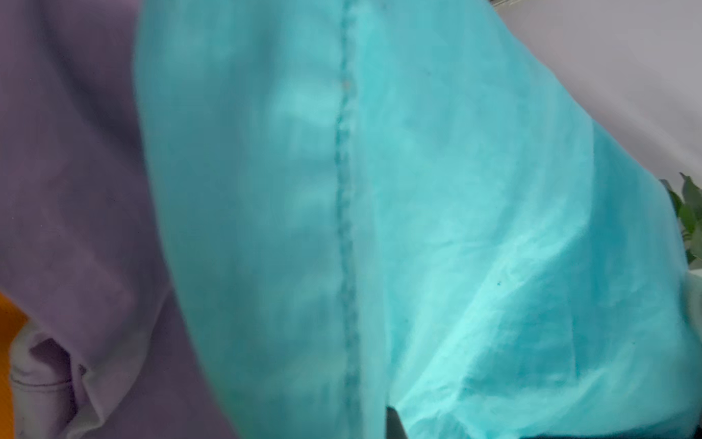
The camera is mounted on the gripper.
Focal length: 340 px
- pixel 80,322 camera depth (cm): 10.1
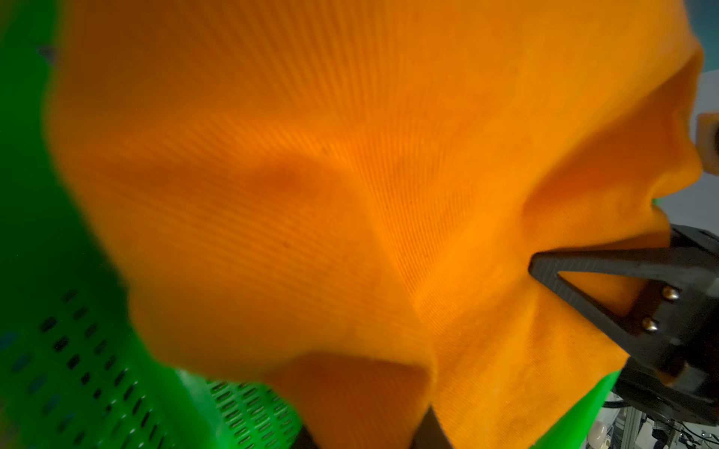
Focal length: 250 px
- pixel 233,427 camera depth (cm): 14.3
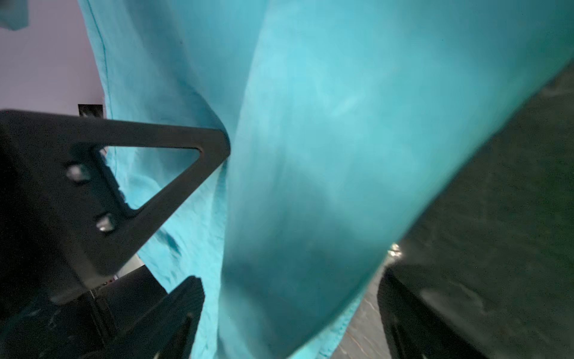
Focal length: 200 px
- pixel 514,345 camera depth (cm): 7.1
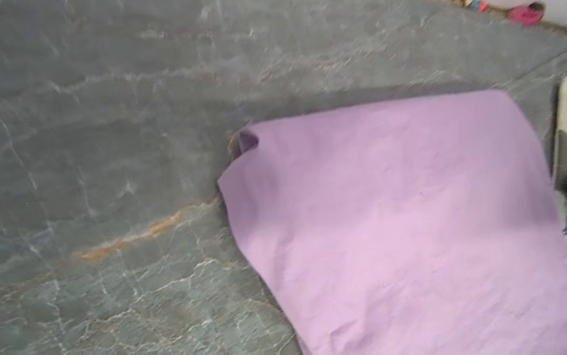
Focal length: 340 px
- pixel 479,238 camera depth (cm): 24.9
